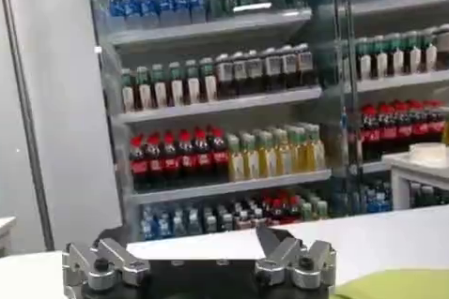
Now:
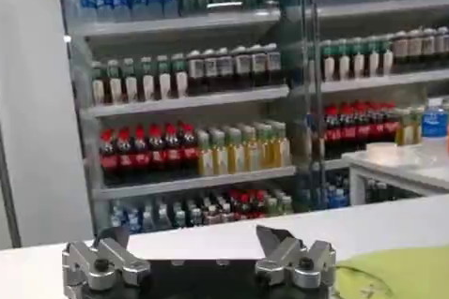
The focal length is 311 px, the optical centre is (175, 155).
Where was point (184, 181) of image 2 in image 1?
[214, 186]
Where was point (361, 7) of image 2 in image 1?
[399, 1]
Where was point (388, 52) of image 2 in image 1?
[431, 46]
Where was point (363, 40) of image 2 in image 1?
[403, 36]
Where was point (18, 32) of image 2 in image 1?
[51, 44]
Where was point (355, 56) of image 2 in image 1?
[394, 53]
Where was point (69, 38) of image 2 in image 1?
[99, 49]
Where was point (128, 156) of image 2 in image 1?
[157, 162]
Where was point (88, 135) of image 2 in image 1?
[119, 141]
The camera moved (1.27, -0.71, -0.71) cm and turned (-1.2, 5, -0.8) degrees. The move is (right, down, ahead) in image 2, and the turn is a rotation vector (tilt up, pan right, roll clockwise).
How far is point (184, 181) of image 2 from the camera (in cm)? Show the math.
Same point in image 1: (214, 186)
Lens distortion: small
Without the rotation = (214, 186) rotated by (1.2, -5, 0.8) degrees = (186, 180)
Shift in x = 186 - 184 = 2 px, too small to triangulate
Depth by eye ~ 136.4 cm
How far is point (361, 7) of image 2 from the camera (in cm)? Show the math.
Same point in image 1: (399, 1)
Lens distortion: small
Without the rotation = (399, 1) rotated by (1.2, -5, 0.8) degrees = (364, 5)
Shift in x = 364 - 361 = 3 px, too small to triangulate
Depth by eye ~ 140.4 cm
